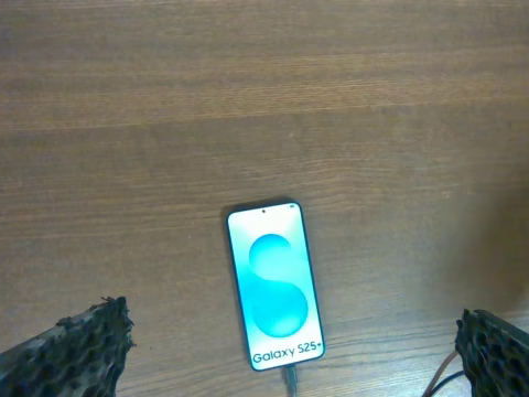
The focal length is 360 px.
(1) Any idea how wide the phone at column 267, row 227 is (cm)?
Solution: roughly 7.3 cm
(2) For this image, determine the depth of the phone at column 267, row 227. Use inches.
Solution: I'd estimate 13.9 in.
